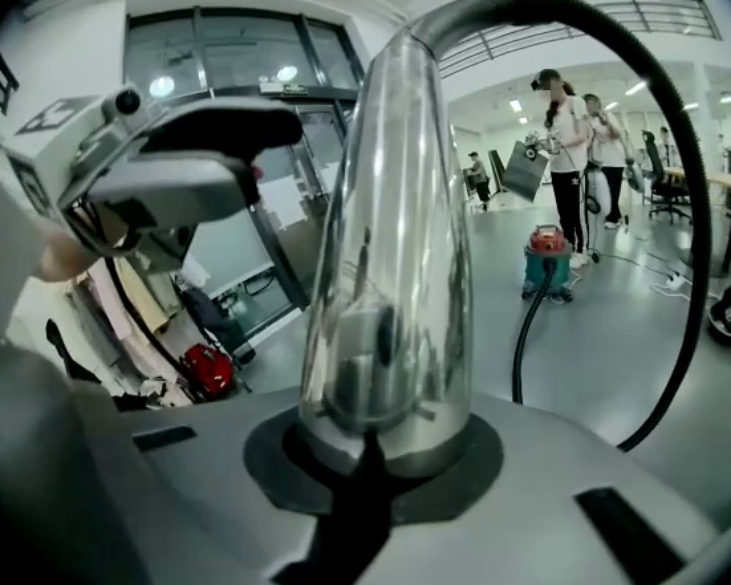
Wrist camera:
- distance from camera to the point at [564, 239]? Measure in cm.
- 92.4 centimetres
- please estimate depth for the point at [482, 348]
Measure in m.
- 1.034 metres
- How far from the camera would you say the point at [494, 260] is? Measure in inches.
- 71.7 inches
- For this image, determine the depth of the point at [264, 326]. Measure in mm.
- 2134 millimetres
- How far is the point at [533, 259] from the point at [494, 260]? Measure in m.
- 0.790 metres
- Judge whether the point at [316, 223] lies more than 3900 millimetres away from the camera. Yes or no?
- no
